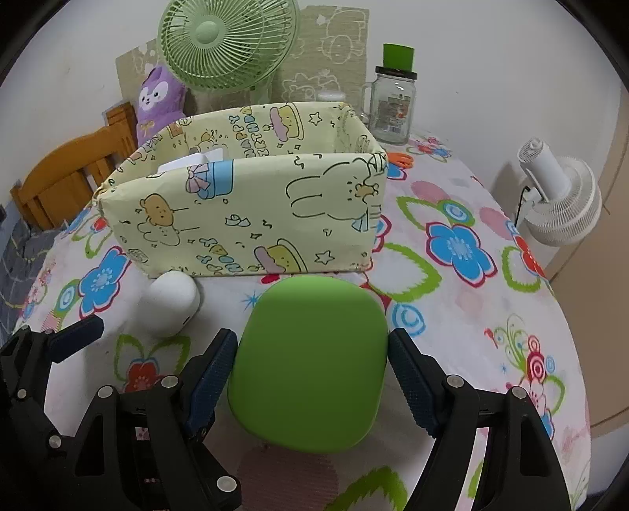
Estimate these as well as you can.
From the camera's point of view, is point <441, 392> or point <387, 455> farther away?
Answer:
point <387, 455>
Locate the box and estimate the distance from the camera (inches).
Answer:
<251, 219>, 5 inches
Which would the camera see as farther away: point <399, 158> or point <329, 197>?
Answer:
point <399, 158>
Can you see a green case? (yes/no)
Answer:
yes
